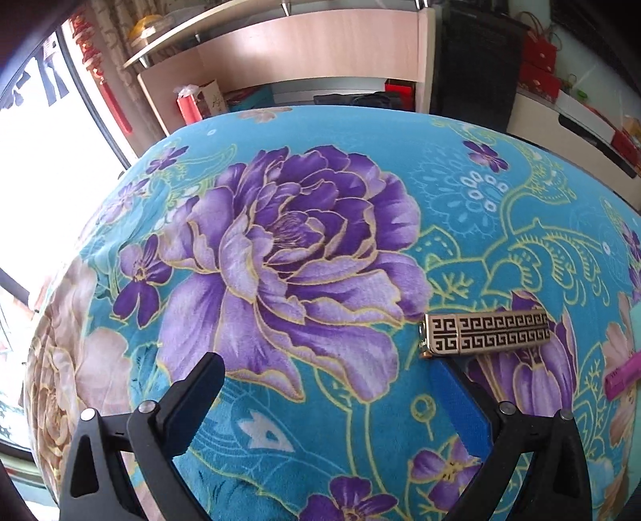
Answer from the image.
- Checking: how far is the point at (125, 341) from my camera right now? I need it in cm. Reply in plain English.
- The point at (125, 341) appears at a camera distance of 13.1 cm.
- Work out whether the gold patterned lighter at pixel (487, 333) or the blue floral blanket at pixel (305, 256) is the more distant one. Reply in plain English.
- Given the gold patterned lighter at pixel (487, 333) and the blue floral blanket at pixel (305, 256), the farther one from the lens is the blue floral blanket.
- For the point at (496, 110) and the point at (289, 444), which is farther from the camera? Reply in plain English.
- Comparing the point at (496, 110) with the point at (289, 444), the object at greater depth is the point at (496, 110).
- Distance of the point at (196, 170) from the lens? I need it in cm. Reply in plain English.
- The point at (196, 170) is at a depth of 21.2 cm.
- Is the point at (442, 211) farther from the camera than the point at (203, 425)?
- yes
